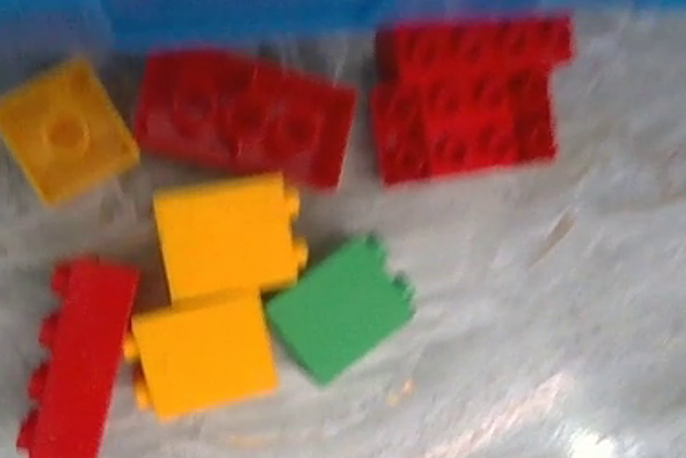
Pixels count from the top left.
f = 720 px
Trimming the picture strip by strip from its bottom, does the yellow brick at pixel (x=59, y=124) survive longer than the orange-yellow lego at pixel (x=201, y=353)? yes
Which is horizontally closer to the image's left edge, the yellow brick at pixel (x=59, y=124) or the orange-yellow lego at pixel (x=201, y=353)? the yellow brick
Pushing the orange-yellow lego at pixel (x=201, y=353) away from the yellow brick at pixel (x=59, y=124): left or right, camera view? right
